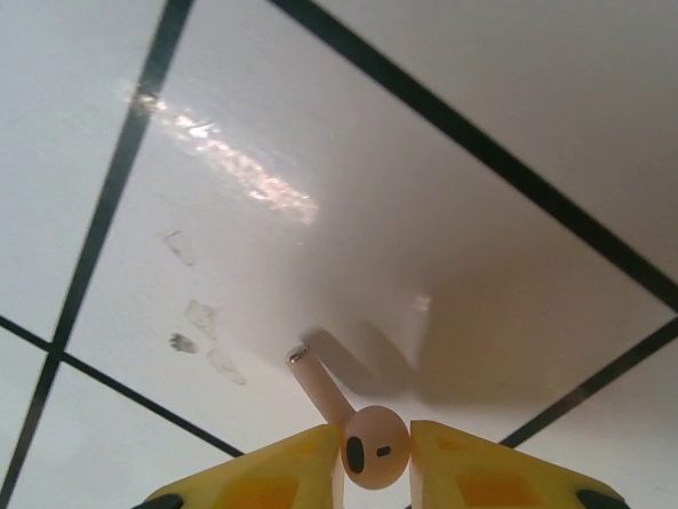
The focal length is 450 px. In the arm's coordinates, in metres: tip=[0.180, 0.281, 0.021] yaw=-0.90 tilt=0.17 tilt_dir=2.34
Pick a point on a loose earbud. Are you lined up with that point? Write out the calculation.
Loose earbud: at (375, 446)
Spot straight below the gripper: (375, 446)
Offset right in the picture ≈ 0.000 m
Offset up in the picture ≈ 0.002 m
Picture right, in the arm's axes = (cos(yaw), sin(yaw)) = (cos(-0.90), sin(-0.90)) = (0.622, -0.783)
Picture up, in the arm's axes = (-sin(yaw), cos(yaw)) = (0.783, 0.622)
Move = offset right × picture right + offset up × picture up = 0.000 × (0.622, -0.783) + 0.002 × (0.783, 0.622) = (0.002, 0.001) m
Goal = tip + move = (0.180, 0.281) + (0.002, 0.001) = (0.182, 0.282) m
Length of the move = √(0.002² + 0.001²) = 0.002 m
Lined up (within 0.02 m)? 0.002 < 0.02, so yes
